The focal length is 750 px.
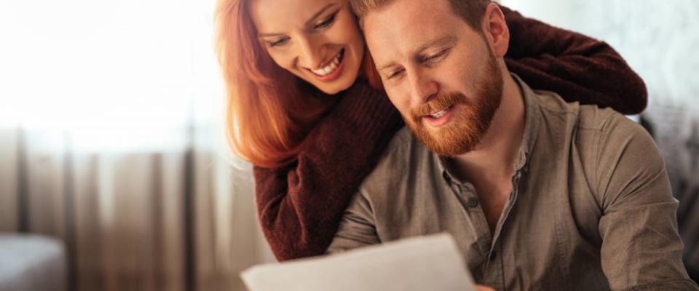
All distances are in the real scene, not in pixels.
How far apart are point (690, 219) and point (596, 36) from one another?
23.6 inches

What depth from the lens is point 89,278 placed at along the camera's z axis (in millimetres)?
2791

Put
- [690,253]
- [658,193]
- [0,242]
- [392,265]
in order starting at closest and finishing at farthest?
[392,265] → [658,193] → [690,253] → [0,242]

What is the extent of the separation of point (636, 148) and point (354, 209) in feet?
1.65

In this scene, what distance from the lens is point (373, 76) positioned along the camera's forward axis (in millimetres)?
1431

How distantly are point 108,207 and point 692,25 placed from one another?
79.8 inches

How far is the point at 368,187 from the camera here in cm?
138

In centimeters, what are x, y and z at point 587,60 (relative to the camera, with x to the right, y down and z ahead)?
(45, -16, 141)

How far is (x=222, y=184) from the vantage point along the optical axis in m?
2.69

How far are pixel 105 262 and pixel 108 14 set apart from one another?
916 mm

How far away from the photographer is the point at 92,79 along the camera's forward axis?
2.64 m

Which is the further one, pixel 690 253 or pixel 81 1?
pixel 81 1

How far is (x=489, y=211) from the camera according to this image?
135cm

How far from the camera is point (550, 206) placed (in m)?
1.29

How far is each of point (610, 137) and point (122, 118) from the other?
6.17 feet

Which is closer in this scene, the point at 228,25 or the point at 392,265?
the point at 392,265

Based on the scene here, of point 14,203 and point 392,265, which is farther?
point 14,203

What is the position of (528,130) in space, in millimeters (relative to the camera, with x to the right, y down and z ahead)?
(313, -26, 1306)

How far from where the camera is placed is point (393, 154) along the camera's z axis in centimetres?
141

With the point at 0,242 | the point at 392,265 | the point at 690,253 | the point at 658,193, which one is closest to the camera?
the point at 392,265

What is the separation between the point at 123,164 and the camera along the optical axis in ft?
8.87

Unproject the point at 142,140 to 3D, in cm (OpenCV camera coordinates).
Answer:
(-74, -2, 268)

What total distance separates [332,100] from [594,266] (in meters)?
0.59
